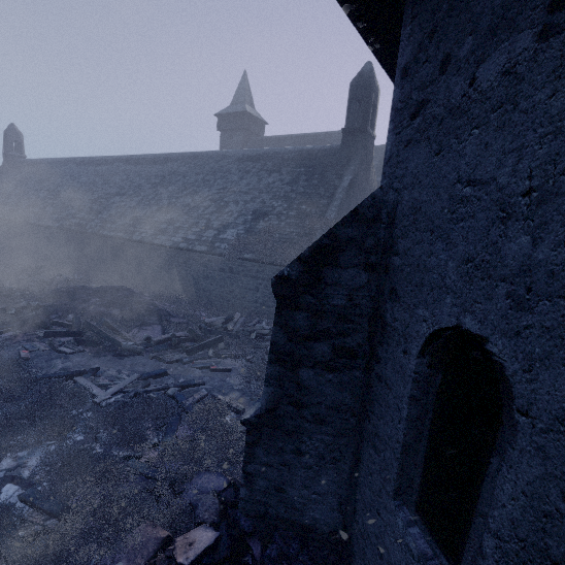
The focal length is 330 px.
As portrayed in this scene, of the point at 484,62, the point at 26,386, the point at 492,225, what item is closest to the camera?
the point at 492,225

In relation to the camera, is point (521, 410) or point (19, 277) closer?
point (521, 410)

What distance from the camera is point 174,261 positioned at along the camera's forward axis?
57.7 ft

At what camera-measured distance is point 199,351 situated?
10768 mm

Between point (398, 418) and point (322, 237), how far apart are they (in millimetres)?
1955

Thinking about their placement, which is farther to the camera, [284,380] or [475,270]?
[284,380]

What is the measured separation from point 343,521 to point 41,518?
4.35m

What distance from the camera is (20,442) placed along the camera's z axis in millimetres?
6100

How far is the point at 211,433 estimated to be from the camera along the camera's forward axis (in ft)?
22.0

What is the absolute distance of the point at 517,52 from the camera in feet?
6.90

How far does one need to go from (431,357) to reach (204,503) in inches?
163

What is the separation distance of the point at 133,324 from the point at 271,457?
9.78m

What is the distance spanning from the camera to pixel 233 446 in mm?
6493

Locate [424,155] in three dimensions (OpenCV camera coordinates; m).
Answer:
(1.27, -1.15, 3.02)

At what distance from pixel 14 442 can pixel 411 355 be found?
24.7 ft

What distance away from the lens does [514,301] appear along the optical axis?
203 centimetres

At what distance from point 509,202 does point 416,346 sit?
1413mm

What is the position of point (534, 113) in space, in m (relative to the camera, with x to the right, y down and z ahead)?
(1.46, -0.98, 1.96)

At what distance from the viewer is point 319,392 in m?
3.93

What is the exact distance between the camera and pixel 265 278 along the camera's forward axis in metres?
14.8

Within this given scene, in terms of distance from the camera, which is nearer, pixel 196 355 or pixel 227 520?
pixel 227 520

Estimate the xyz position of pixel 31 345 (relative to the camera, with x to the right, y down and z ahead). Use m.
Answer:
(-8.08, 2.03, 10.31)

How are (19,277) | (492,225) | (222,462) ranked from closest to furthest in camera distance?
1. (492,225)
2. (222,462)
3. (19,277)
